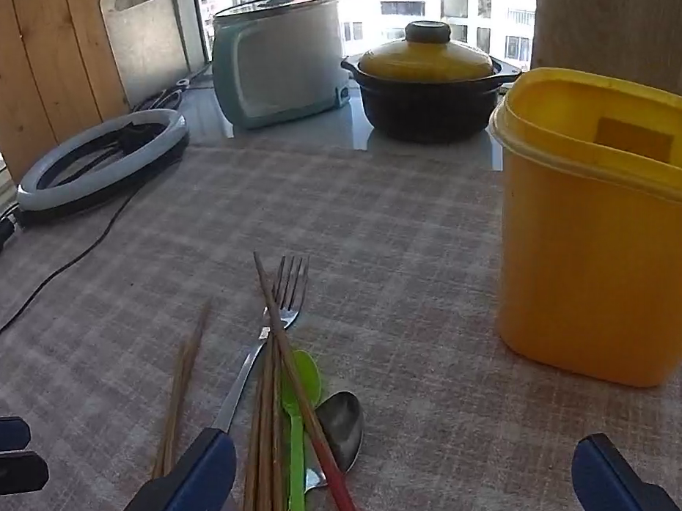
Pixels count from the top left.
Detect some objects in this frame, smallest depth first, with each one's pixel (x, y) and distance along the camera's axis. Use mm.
silver metal spoon: [340, 416], 224 mm
silver metal fork: [289, 290], 308 mm
white ring light: [34, 200], 379 mm
black pot: [421, 112], 425 mm

